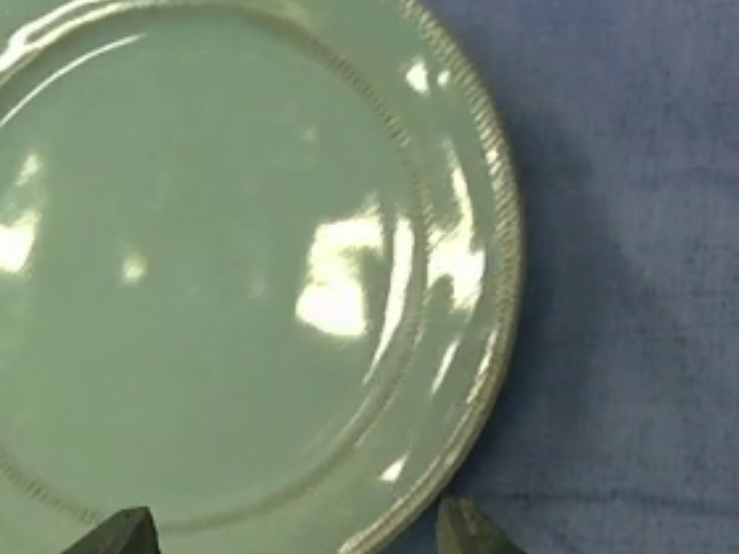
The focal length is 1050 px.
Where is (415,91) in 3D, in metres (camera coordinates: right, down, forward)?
(0.013, -0.054, 0.317)

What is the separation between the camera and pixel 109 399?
0.330 meters

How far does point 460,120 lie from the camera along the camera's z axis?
310mm

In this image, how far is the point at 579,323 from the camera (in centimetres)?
32.9

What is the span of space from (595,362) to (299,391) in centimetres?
9.1

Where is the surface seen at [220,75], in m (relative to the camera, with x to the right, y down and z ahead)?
(-0.049, -0.065, 0.345)

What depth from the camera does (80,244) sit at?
0.345 meters

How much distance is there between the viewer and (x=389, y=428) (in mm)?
302

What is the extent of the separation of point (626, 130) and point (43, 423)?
20.8 cm

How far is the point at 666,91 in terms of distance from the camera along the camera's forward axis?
0.336 m

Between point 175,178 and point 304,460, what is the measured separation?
4.05 inches

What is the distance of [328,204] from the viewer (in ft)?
1.084

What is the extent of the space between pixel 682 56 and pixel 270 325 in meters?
0.153

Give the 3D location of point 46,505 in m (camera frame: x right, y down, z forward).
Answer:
(-0.102, 0.072, 0.320)

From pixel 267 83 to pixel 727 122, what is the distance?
14.2 cm

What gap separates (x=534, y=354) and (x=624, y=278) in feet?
0.120

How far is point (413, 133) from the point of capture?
12.50 inches

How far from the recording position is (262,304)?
331 millimetres
